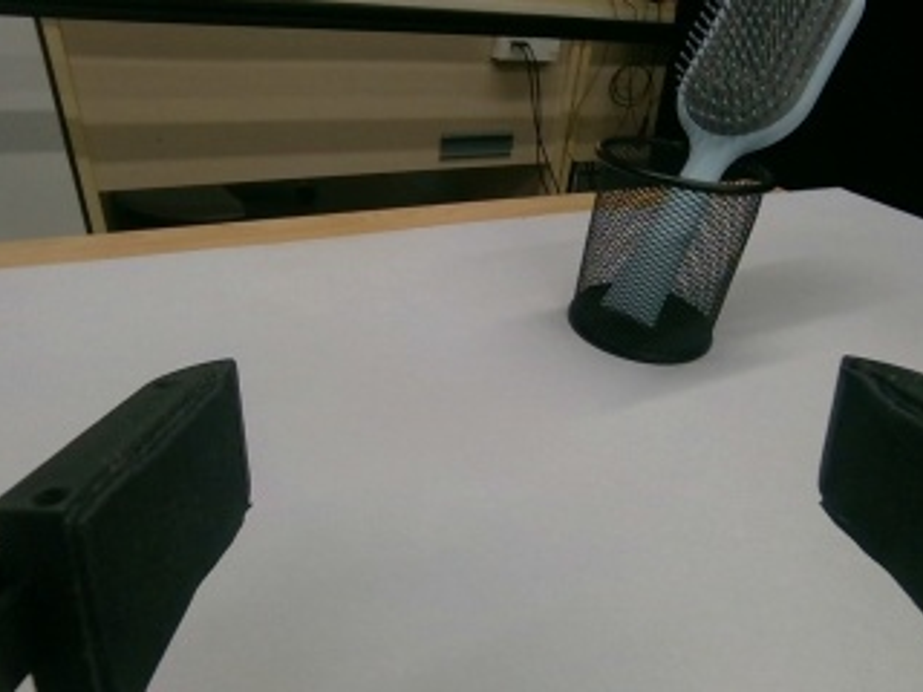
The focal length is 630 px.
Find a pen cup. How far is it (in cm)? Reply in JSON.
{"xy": [670, 226], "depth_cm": 29.8}
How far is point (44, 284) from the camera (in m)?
0.351
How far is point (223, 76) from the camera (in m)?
1.264
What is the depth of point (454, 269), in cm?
41.3
